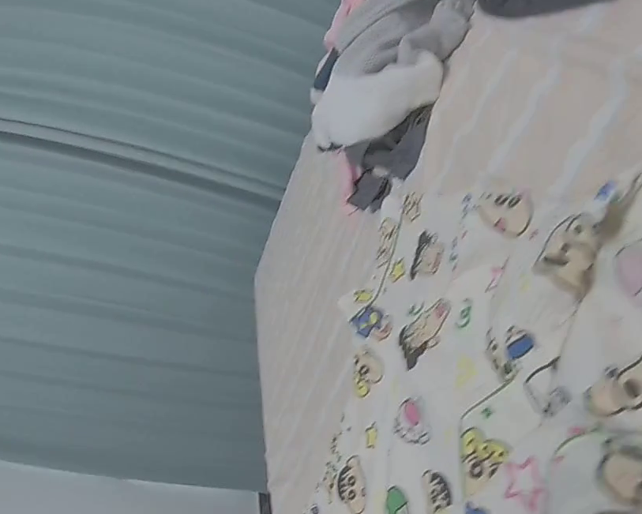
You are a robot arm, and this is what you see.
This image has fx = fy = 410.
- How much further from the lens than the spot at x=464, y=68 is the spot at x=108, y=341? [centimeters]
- It's 126 centimetres deeper.
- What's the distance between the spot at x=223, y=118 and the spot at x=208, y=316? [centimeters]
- roughly 79 centimetres
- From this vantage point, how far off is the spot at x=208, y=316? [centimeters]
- The depth is 175 centimetres.
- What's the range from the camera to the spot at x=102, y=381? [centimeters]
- It's about 172 centimetres away.
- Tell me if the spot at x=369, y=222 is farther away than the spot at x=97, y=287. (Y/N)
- N.
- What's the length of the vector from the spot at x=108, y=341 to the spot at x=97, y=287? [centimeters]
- Close to 25 centimetres.
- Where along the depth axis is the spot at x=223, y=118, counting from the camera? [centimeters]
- It's 149 centimetres away.
